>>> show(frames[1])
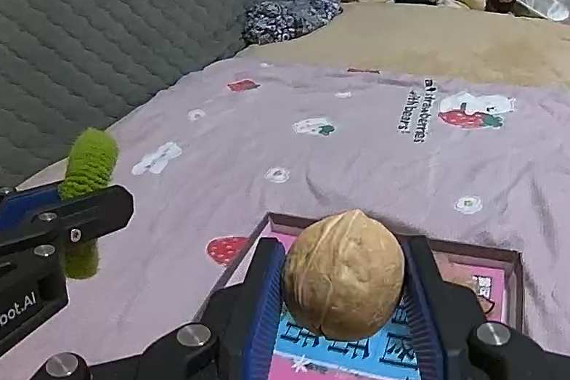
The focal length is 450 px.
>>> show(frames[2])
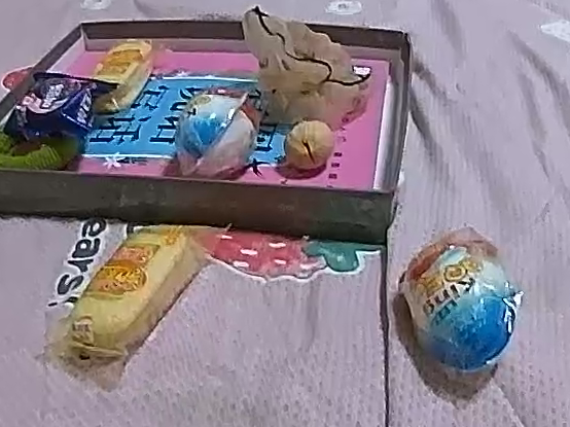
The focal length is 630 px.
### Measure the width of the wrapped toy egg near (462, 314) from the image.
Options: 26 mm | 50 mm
50 mm

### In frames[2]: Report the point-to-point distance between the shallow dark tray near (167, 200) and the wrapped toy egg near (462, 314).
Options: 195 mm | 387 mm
195 mm

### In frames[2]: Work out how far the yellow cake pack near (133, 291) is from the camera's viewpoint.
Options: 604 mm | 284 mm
284 mm

